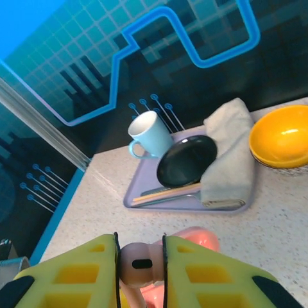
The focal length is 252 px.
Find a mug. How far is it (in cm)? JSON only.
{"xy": [147, 131], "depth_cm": 58.2}
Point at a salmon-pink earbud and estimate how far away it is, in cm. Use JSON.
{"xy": [139, 262], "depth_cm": 8.3}
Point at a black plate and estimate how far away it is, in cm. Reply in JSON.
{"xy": [185, 160], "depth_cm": 57.1}
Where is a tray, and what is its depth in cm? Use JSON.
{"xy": [182, 205], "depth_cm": 50.9}
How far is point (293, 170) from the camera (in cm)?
36.1
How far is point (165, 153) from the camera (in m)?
0.61
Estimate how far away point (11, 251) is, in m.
0.13
